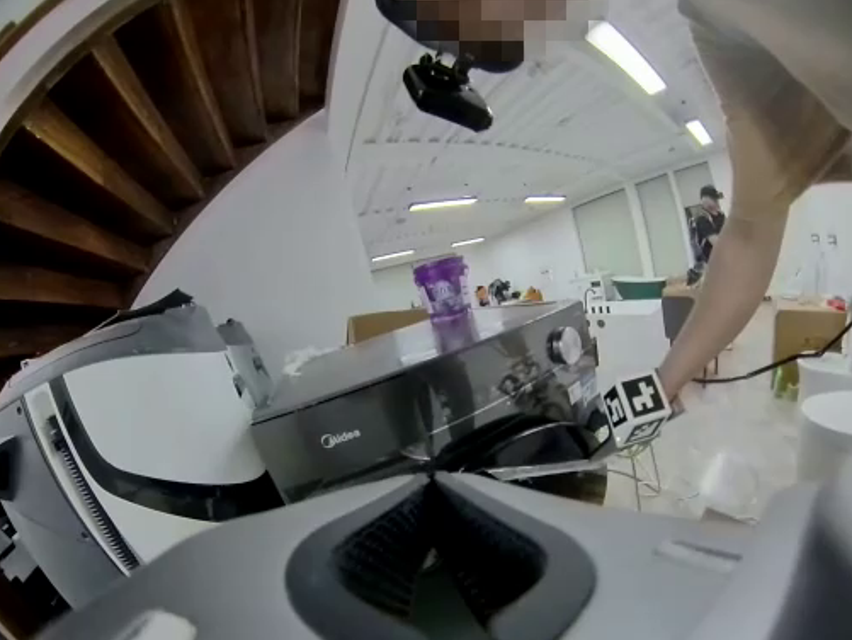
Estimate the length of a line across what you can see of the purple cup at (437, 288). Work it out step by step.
Actual size ≈ 12.7 cm
Edge pixels: (421, 292), (465, 283)
Size in pixels = sqrt((465 - 421)^2 + (292 - 283)^2) = 45 px
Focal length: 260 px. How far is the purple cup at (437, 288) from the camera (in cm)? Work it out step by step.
Distance from the camera = focal length * actual size / size in pixels = 260 * 12.7 / 45 = 73.4 cm
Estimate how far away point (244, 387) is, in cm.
59.9
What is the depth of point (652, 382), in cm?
27.2
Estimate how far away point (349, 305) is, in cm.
170.2
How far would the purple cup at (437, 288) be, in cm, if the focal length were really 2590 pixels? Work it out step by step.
Distance from the camera = focal length * actual size / size in pixels = 2590 * 12.7 / 45 = 731.0 cm
